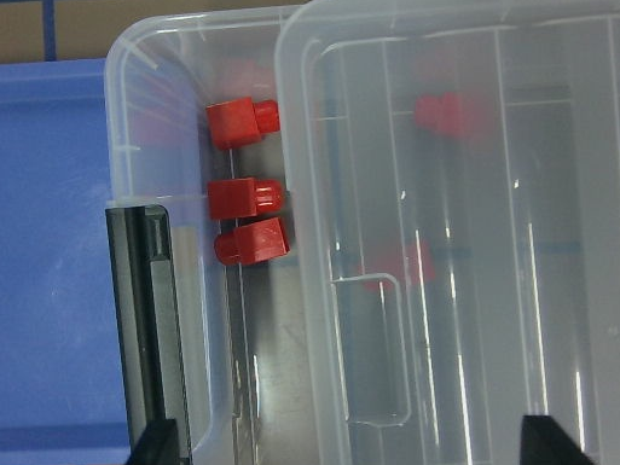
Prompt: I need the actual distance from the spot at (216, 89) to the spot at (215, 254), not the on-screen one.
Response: 128 millimetres

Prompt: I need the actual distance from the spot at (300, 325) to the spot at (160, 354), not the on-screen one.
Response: 185 millimetres

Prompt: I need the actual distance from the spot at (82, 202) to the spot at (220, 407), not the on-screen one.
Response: 209 millimetres

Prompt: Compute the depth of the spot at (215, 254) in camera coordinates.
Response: 450 millimetres

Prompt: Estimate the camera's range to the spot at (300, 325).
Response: 480 millimetres

